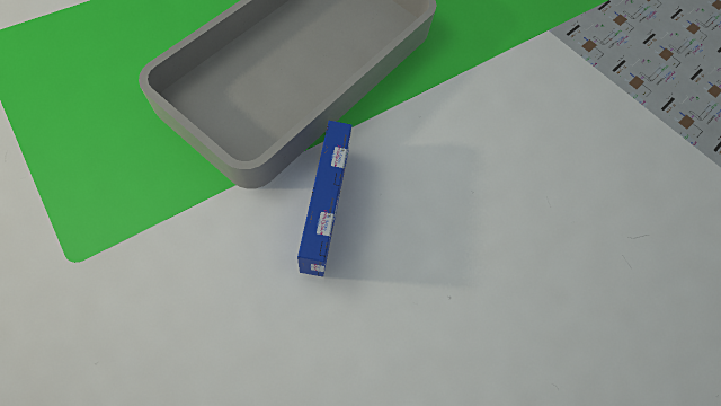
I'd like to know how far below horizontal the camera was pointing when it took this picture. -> 66°
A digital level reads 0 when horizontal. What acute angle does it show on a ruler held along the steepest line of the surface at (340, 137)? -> 0°
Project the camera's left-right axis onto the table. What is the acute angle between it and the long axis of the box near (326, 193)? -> 81°
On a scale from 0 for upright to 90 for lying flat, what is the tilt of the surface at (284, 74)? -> 90°
